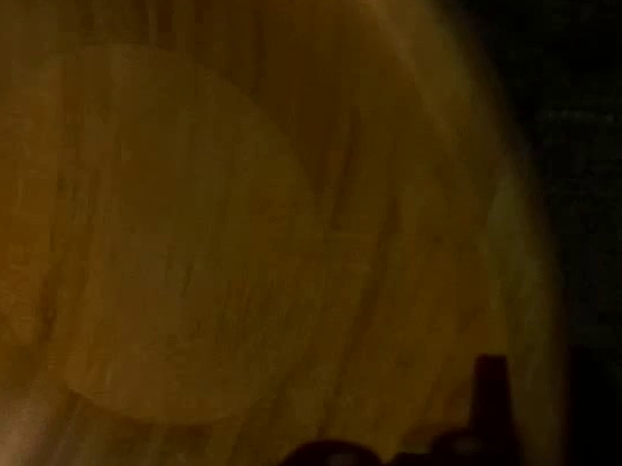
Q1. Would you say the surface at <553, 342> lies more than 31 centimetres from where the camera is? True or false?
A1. False.

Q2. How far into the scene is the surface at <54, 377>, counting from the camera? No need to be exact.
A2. 31 centimetres.

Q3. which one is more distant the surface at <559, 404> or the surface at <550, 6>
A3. The surface at <550, 6>.

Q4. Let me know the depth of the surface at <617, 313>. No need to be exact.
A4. 32 centimetres.

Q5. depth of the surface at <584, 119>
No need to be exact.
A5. 31 centimetres.

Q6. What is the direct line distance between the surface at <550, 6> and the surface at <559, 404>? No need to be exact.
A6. 20 centimetres.

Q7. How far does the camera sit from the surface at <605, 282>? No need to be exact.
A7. 32 centimetres.

